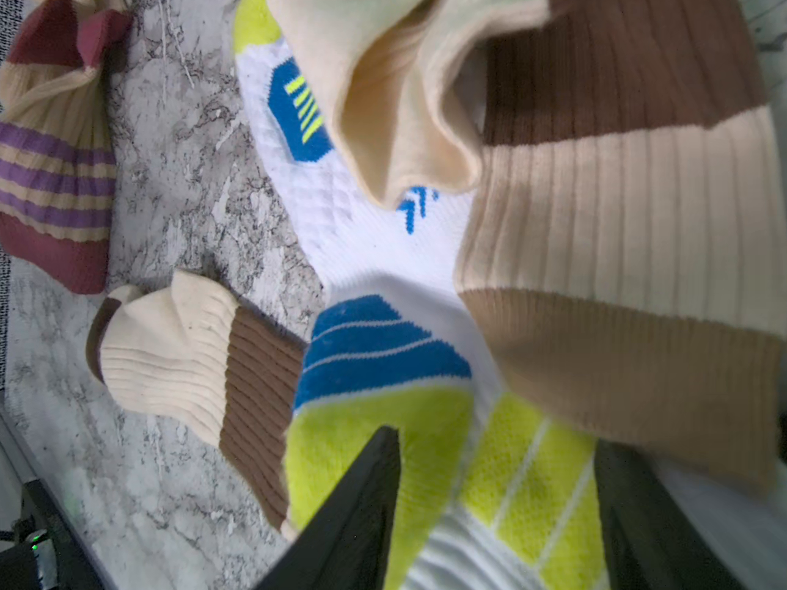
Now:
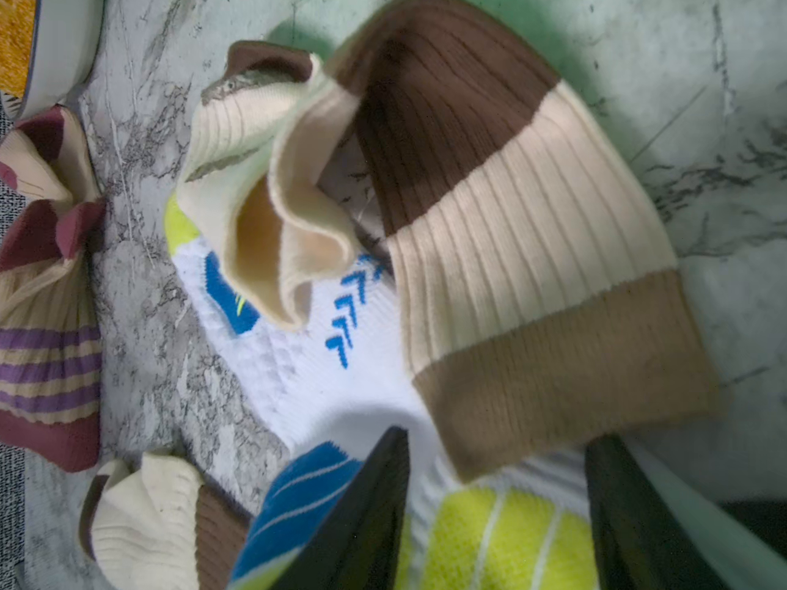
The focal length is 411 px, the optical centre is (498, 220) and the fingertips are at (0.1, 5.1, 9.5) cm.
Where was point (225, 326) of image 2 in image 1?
[282, 147]
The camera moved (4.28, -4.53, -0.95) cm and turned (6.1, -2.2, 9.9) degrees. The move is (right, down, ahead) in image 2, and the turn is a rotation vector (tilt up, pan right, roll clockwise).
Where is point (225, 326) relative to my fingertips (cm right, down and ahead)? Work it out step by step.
In image 1: (282, 147)
Lens distortion: small, but non-square pixels can throw off triangulation
Depth by eye ≈ 17.6 cm
Right of the camera ≈ -11.7 cm
Down from the camera ≈ 4.3 cm
Offset = (right, down, depth) − fingertips = (-11.7, 4.3, 17.6) − (0.1, 5.1, 9.5) = (-11.8, -0.8, 8.1) cm
Between the fingers? no
